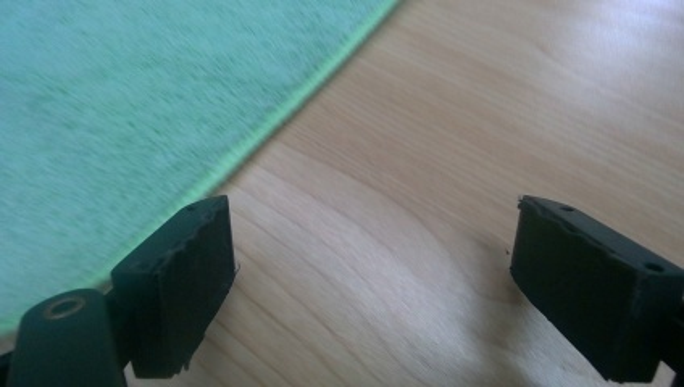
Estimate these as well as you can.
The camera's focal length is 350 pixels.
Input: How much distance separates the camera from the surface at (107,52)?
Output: 6.0 in
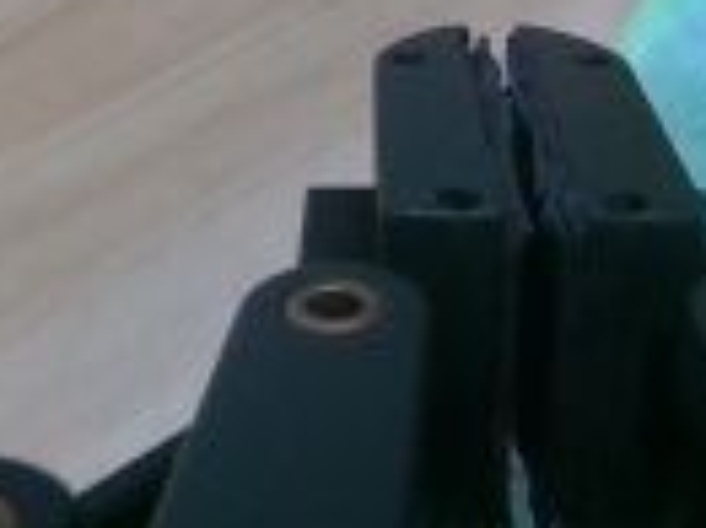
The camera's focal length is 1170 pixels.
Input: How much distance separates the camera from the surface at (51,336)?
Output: 6.7 in
